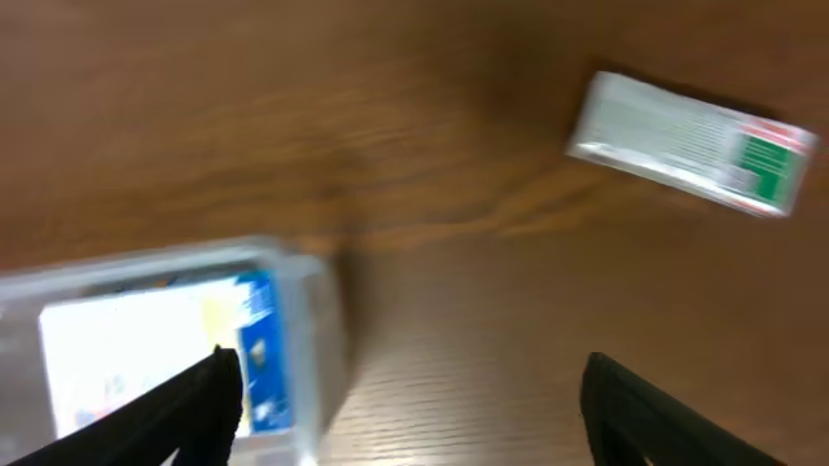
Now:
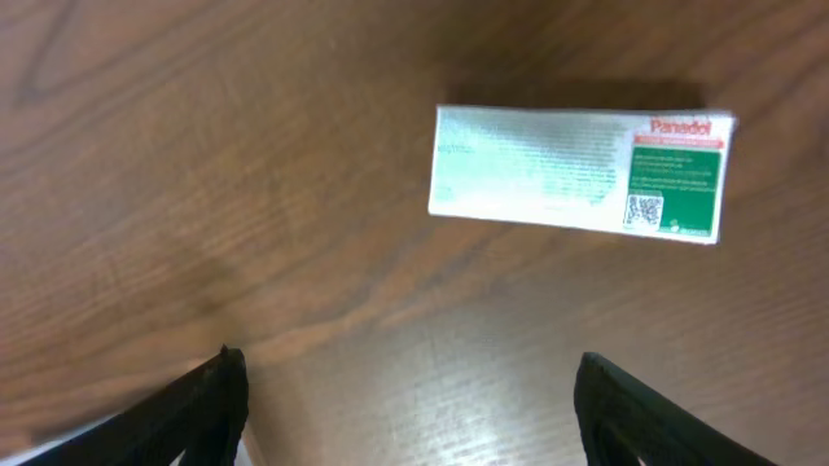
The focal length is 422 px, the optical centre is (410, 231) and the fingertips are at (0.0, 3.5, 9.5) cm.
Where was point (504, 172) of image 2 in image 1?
[645, 127]
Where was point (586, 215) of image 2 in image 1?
[696, 171]
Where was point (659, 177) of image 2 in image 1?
[751, 157]
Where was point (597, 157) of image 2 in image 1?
[713, 132]
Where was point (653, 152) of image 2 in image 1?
[751, 139]
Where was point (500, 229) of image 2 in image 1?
[613, 178]
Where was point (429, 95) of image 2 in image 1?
[584, 66]
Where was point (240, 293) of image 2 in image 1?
[369, 184]
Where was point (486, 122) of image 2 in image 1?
[640, 90]
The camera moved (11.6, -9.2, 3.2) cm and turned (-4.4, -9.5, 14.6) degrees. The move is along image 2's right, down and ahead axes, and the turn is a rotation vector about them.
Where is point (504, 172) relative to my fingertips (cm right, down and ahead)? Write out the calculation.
In image 1: (645, 127)
Lens distortion: small
Corrected for the turn = (645, 127) rotated by (4.4, 9.5, -14.6) degrees = (710, 4)
Disparity in x = 710 − 504 = 206 px
Pixels from centre = 710 − 410 = 300 px
Depth = (focal length × move right − pixels from centre × move ahead) ÷ disparity = (422 × 11.6 − 300 × 3.2) ÷ 206 = (4895.2 − 960) ÷ 206 = 3935.2 ÷ 206 = 19.1 cm
Right of the camera = (x − centre x) × depth ÷ focal length = (504 − 410) × 19.1 ÷ 422 = 4.3 cm
Down from the camera = (y − centre y) × depth ÷ focal length = (172 − 231) × 19.1 ÷ 422 = -2.7 cm
Offset = (right, down, depth) − fingertips = (4.3, -2.7, 19.1) − (0.0, 3.5, 9.5) = (4.3, -6.2, 9.6) cm
If I closed now, would that point be between the fingertips? no
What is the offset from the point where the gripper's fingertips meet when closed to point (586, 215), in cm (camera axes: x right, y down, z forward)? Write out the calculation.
In image 1: (696, 171)
Lens distortion: small
Corrected for the turn = (696, 171) rotated by (4.4, 9.5, -14.6) degrees = (785, 35)
Disparity in x = 785 − 586 = 199 px
Pixels from centre = 785 − 410 = 375 px
Depth = (focal length × move right − pixels from centre × move ahead) ÷ disparity = (422 × 11.6 − 375 × 3.2) ÷ 199 = (4895.2 − 1200) ÷ 199 = 3695.2 ÷ 199 = 18.6 cm
Right of the camera = (x − centre x) × depth ÷ focal length = (586 − 410) × 18.6 ÷ 422 = 7.8 cm
Down from the camera = (y − centre y) × depth ÷ focal length = (215 − 231) × 18.6 ÷ 422 = -0.7 cm
Offset = (right, down, depth) − fingertips = (7.8, -0.7, 18.6) − (0.0, 3.5, 9.5) = (7.8, -4.2, 9.1) cm
If I closed now, would that point be between the fingertips? no
